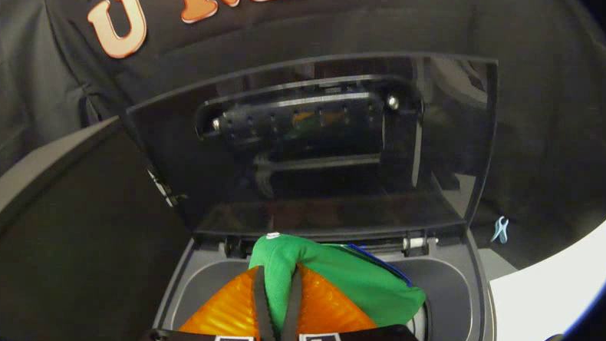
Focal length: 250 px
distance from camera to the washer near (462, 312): 18 centimetres.
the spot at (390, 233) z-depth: 28 centimetres.
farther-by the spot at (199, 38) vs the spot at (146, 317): 40 centimetres.
